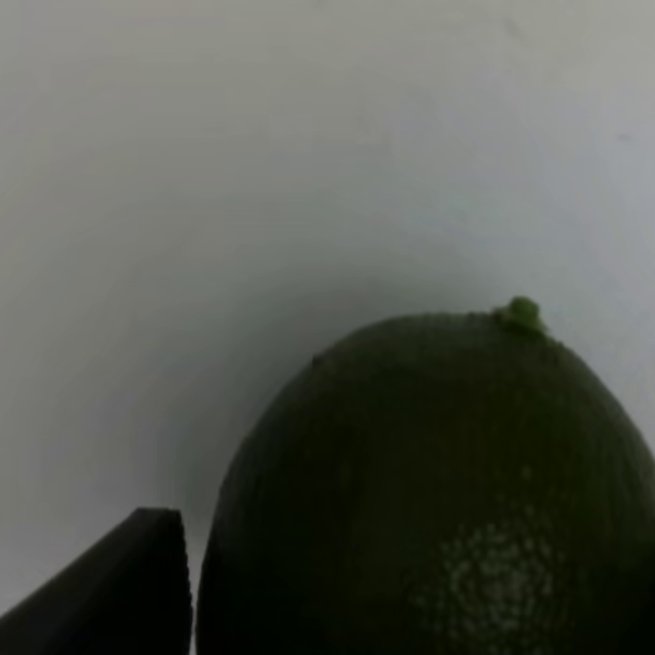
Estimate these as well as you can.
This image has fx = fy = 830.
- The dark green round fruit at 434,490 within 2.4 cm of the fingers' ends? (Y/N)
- N
